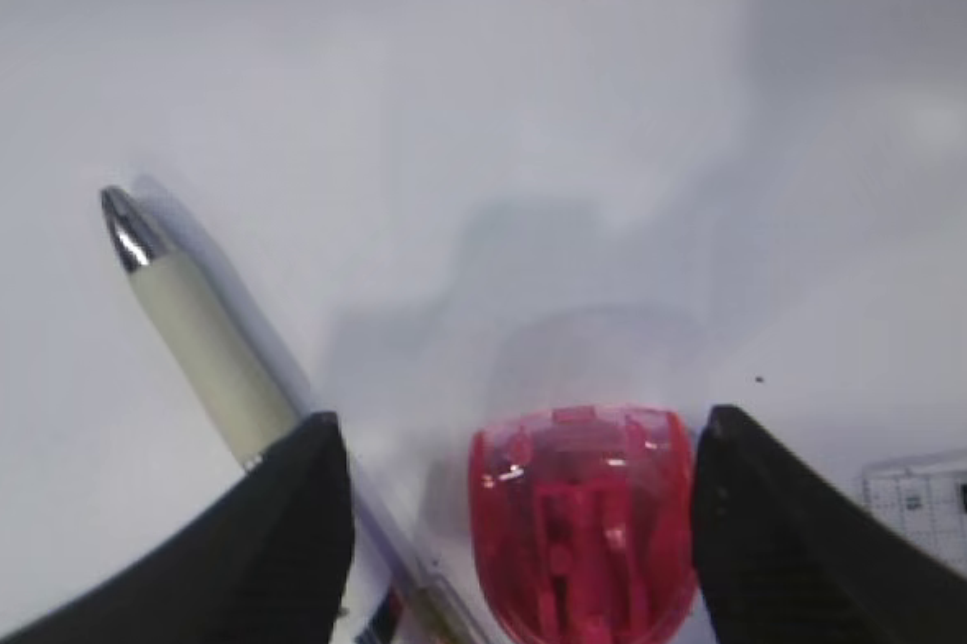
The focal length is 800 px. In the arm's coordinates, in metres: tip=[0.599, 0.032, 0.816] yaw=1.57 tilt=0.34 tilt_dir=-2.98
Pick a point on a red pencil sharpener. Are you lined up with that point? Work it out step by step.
Red pencil sharpener: pixel (583, 551)
Where the gripper would land: (520, 391)
Offset right in the image ≈ 0.010 m
Offset up in the image ≈ -0.022 m
Image right, in the arm's axes = (cos(yaw), sin(yaw)) = (cos(1.57), sin(1.57)) = (0.001, 1.000)
Image up, in the arm's axes = (-sin(yaw), cos(yaw)) = (-1.000, 0.001)
Move = offset right × image right + offset up × image up = 0.010 × (0.001, 1.000) + (-0.022) × (-1.000, 0.001) = (0.022, 0.010) m
New position = tip + move = (0.599, 0.032) + (0.022, 0.010) = (0.621, 0.042) m
Length of the move = √(0.022² + 0.010²) = 0.024 m
Lined up (within 0.02 m)? 0.024 ≥ 0.02, so no
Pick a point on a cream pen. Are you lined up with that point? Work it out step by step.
Cream pen: pixel (201, 335)
Where the gripper would land: (520, 391)
Offset right in the image ≈ -0.055 m
Offset up in the image ≈ 0.012 m
Image right, in the arm's axes = (cos(yaw), sin(yaw)) = (cos(1.57), sin(1.57)) = (0.001, 1.000)
Image up, in the arm's axes = (-sin(yaw), cos(yaw)) = (-1.000, 0.001)
Move = offset right × image right + offset up × image up = -0.055 × (0.001, 1.000) + 0.012 × (-1.000, 0.001) = (-0.012, -0.055) m
New position = tip + move = (0.599, 0.032) + (-0.012, -0.055) = (0.587, -0.023) m
Length of the move = √((-0.012)² + (-0.055)²) = 0.056 m
Lined up (within 0.02 m)? 0.056 ≥ 0.02, so no
